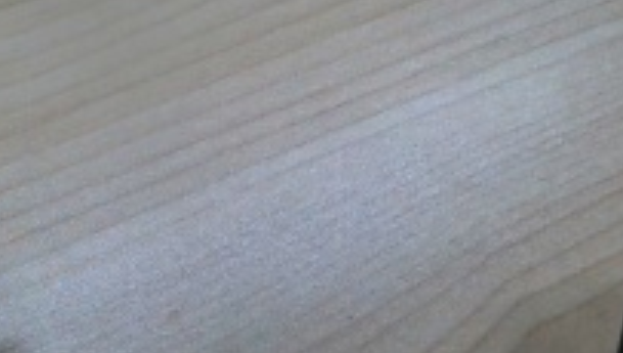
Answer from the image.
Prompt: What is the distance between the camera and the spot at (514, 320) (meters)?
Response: 0.109 m

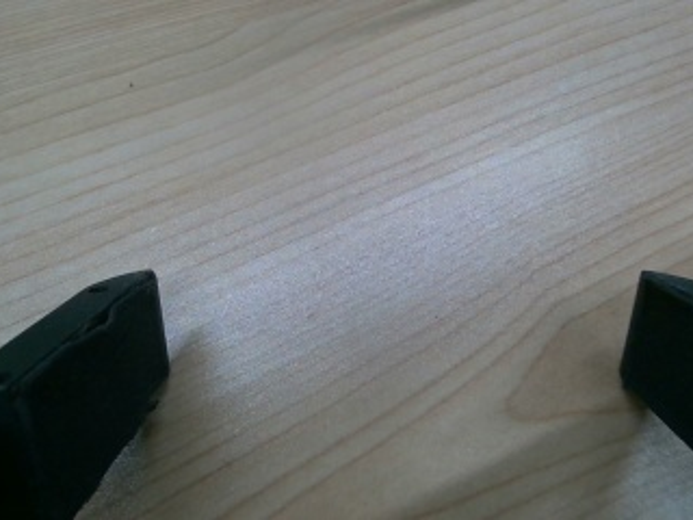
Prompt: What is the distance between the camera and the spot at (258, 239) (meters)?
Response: 0.112 m

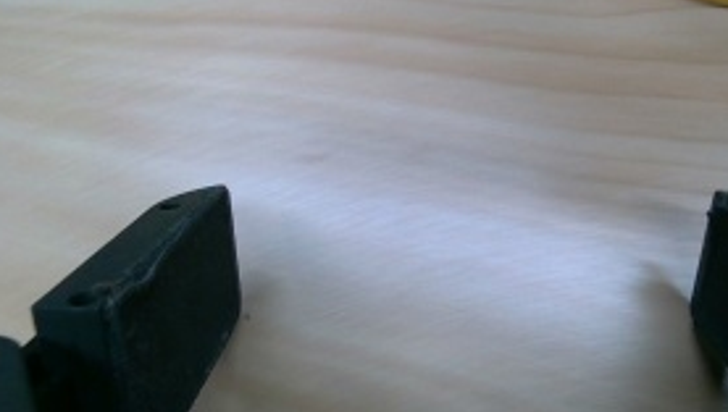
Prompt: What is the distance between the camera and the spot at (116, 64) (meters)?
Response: 0.130 m

